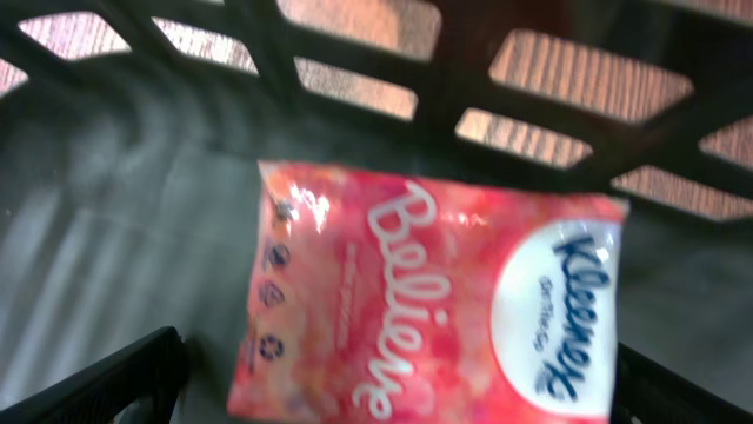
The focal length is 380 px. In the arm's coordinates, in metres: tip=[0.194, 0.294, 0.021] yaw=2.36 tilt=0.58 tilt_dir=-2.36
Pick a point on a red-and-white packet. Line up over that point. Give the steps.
Red-and-white packet: pixel (435, 283)
Where the gripper would land: (373, 347)
Offset right in the image ≈ 0.012 m
Offset up in the image ≈ 0.018 m
Image right, in the arm's axes = (cos(yaw), sin(yaw)) = (cos(2.36), sin(2.36)) = (-0.710, 0.704)
Image up, in the arm's axes = (-sin(yaw), cos(yaw)) = (-0.704, -0.710)
Move = offset right × image right + offset up × image up = 0.012 × (-0.710, 0.704) + 0.018 × (-0.704, -0.710) = (-0.021, -0.004) m
Goal = tip + move = (0.194, 0.294) + (-0.021, -0.004) = (0.173, 0.290) m
Distance to move = √((-0.021)² + (-0.004)²) = 0.021 m
Lined up before the move (within 0.02 m)? 0.021 ≥ 0.02, so no
